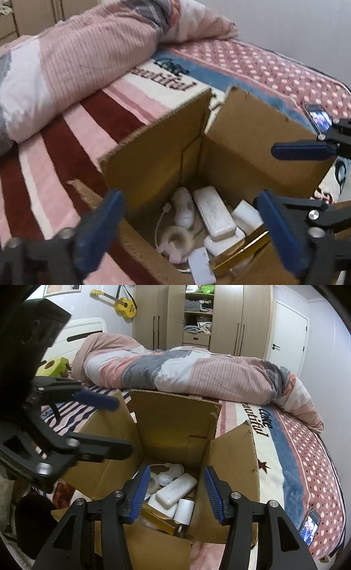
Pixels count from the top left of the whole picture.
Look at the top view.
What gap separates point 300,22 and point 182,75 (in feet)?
5.13

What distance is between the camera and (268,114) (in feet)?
0.69

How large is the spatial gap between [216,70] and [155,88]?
19.8 centimetres

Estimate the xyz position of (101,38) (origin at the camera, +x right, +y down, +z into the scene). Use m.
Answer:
(-0.218, -0.297, 0.515)

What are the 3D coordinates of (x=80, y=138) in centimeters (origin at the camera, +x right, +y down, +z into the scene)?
(-20.8, -0.6, 41.9)

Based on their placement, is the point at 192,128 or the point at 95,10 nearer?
the point at 192,128

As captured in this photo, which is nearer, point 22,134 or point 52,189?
point 52,189

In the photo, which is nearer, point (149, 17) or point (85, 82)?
point (85, 82)

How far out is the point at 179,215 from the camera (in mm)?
280

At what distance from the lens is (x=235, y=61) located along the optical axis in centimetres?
63.0

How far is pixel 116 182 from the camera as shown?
174 mm

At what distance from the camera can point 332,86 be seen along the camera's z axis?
0.51 m

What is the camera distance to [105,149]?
38.9 cm

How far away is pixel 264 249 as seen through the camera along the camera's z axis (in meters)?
0.23

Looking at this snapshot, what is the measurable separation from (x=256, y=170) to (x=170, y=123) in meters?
0.12

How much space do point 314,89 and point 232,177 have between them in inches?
18.35

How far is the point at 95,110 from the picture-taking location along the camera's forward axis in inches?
19.28
